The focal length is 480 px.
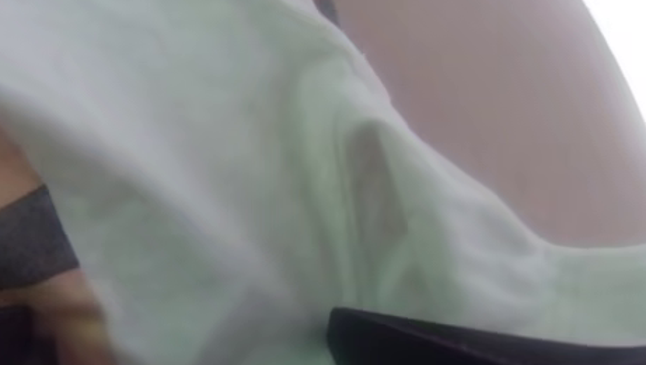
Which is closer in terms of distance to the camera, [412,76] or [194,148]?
[194,148]

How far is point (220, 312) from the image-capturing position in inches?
3.95

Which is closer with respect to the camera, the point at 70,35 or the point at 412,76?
the point at 70,35

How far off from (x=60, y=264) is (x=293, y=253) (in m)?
0.053

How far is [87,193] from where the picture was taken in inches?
3.63

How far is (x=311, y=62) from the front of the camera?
0.124 m

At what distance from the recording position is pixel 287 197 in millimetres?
116

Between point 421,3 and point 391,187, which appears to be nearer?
point 391,187

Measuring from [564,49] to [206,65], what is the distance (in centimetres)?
21.3

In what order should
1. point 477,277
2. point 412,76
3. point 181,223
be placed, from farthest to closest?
point 412,76 > point 477,277 > point 181,223

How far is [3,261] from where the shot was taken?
0.261 ft

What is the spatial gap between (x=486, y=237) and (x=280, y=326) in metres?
0.065

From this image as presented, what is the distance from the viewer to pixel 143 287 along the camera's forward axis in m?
0.094

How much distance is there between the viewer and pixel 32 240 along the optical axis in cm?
8.3

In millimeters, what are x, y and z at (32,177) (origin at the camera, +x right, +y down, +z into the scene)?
(-59, -1, 87)

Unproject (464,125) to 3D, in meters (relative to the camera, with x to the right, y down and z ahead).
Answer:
(0.058, -0.022, 0.189)

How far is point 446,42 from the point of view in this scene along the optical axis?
0.198 metres

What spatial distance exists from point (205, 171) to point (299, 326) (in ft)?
0.138

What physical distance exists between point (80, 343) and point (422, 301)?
0.269 feet

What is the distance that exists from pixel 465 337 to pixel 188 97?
0.271 ft

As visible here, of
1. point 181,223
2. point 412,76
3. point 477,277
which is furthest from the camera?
point 412,76

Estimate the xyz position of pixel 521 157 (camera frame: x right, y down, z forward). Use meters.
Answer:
(0.089, -0.011, 0.200)

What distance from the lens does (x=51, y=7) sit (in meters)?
0.105
